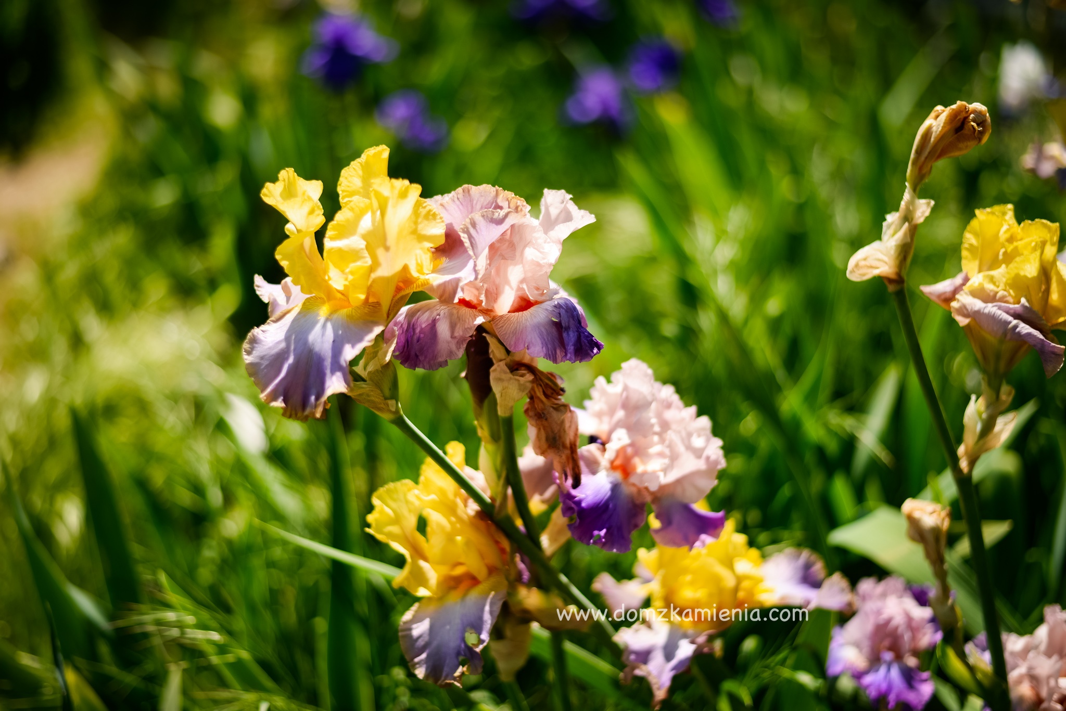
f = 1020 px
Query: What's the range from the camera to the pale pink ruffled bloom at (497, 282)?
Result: Approximately 51 centimeters.
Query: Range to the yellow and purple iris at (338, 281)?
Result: Approximately 52 centimeters.
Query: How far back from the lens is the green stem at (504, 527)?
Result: Approximately 55 centimeters.
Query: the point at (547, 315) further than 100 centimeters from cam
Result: No.
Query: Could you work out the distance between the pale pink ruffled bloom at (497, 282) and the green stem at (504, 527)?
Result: Approximately 13 centimeters.
